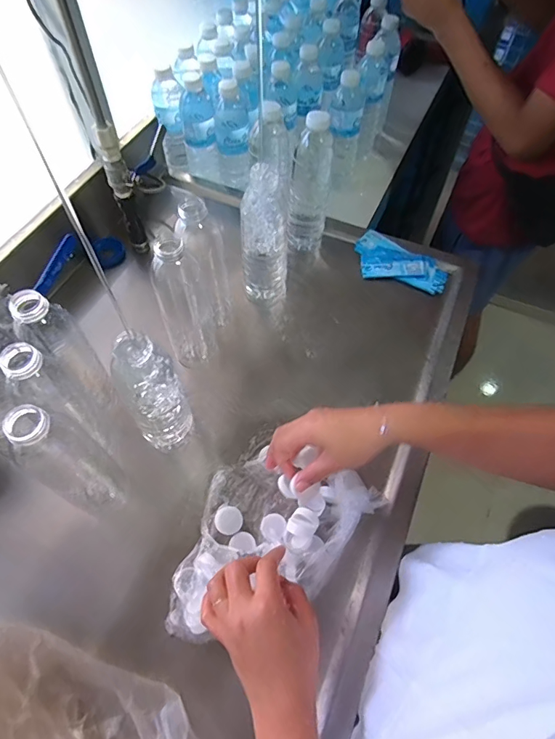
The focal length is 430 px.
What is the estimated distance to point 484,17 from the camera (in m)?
1.097

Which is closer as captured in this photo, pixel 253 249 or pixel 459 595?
pixel 459 595

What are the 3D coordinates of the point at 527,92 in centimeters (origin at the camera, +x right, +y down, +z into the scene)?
(37.3, -41.4, 64.6)

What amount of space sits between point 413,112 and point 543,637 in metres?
1.135

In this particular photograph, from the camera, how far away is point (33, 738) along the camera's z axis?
1.274 feet

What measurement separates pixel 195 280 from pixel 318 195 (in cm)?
26.0

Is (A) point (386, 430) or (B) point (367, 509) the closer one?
(A) point (386, 430)

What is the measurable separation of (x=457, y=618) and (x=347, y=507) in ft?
0.629

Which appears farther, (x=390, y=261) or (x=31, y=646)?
(x=390, y=261)

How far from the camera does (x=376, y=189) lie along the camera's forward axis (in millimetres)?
867

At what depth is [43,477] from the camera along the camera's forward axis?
490 millimetres

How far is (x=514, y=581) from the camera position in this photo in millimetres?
271

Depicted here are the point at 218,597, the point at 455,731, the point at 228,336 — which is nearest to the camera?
the point at 455,731

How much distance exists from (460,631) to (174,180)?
81.4 cm

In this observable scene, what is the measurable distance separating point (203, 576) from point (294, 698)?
0.527 feet

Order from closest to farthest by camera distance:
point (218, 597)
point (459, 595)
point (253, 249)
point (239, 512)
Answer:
point (459, 595)
point (218, 597)
point (239, 512)
point (253, 249)

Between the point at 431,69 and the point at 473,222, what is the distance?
438 mm

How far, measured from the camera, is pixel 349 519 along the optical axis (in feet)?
1.570

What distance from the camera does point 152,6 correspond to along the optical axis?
782mm

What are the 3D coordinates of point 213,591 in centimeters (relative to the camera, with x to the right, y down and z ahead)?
(-5.7, 20.0, 38.9)

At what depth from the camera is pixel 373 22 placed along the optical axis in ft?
2.945

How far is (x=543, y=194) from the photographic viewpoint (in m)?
0.797

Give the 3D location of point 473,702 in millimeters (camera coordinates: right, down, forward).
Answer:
(107, 182, 236)
